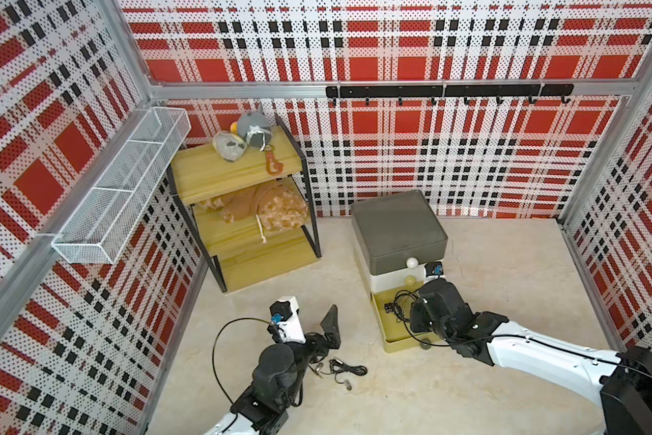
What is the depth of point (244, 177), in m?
0.856
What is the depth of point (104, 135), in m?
0.785
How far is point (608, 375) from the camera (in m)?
0.462
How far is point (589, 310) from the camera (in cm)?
102.5
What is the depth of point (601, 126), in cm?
101.8
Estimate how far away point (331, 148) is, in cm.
108.0
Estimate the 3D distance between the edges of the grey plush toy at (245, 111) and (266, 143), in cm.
9.0
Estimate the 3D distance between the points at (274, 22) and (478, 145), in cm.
61.3
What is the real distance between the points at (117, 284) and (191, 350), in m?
0.242
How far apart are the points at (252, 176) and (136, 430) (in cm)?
65.0
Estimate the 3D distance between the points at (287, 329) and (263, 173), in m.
0.378
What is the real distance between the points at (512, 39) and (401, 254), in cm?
54.7
